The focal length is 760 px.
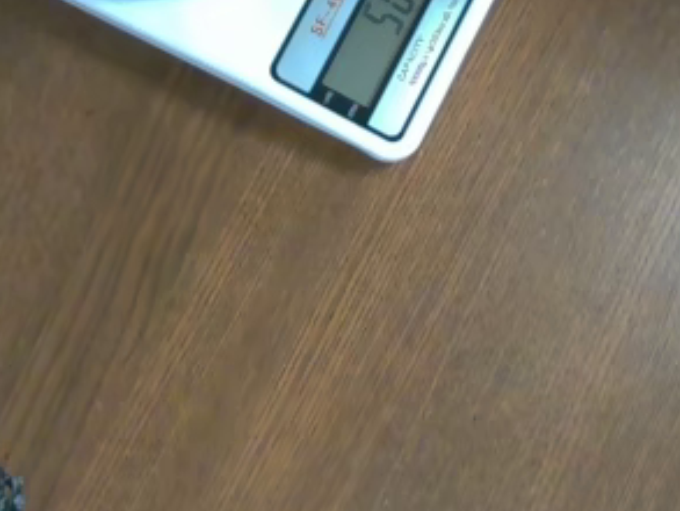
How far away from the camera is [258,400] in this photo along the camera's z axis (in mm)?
292

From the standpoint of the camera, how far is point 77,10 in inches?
12.34

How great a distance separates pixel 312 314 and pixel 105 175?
99 mm

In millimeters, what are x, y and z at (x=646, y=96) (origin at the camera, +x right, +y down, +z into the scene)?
(125, -65, 301)

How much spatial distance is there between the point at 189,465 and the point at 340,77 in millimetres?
158

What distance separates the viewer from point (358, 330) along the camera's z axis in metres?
0.29

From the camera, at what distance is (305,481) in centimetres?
28.8

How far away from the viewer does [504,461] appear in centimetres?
28.6

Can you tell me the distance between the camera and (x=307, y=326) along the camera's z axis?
29.5 cm

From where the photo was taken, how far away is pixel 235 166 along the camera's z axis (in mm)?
303

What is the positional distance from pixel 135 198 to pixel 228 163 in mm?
39

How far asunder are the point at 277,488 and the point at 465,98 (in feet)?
0.56

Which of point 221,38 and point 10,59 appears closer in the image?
point 221,38

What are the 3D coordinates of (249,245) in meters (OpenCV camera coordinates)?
(-0.035, -0.004, 0.299)

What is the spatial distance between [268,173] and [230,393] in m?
0.09

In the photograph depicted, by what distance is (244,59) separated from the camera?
285 millimetres

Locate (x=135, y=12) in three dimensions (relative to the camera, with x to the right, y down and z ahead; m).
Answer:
(-0.076, -0.091, 0.288)

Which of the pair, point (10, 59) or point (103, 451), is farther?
point (10, 59)

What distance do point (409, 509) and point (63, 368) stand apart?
0.14m

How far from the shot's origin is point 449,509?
0.28m

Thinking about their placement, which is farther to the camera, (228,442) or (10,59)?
(10,59)
